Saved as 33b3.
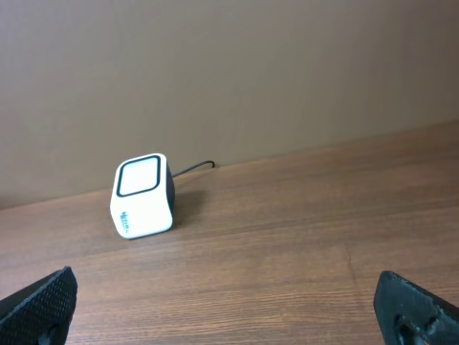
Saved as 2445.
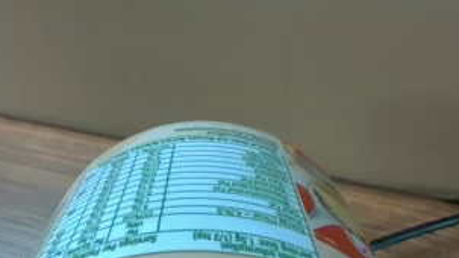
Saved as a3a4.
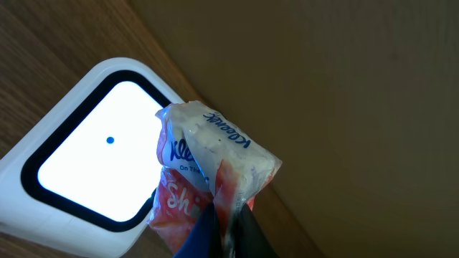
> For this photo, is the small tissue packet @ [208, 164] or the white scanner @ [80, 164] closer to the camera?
the small tissue packet
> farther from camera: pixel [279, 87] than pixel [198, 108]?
yes
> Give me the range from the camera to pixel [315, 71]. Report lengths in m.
~0.216 m
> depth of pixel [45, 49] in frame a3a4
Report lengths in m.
~0.179 m
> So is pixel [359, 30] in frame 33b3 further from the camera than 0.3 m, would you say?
yes
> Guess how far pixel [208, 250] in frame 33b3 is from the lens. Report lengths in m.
~0.410 m
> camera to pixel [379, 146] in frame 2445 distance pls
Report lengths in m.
~0.251 m
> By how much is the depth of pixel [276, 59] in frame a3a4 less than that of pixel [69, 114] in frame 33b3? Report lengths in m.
0.394 m
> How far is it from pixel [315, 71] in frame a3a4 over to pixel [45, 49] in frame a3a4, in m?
~0.227 m
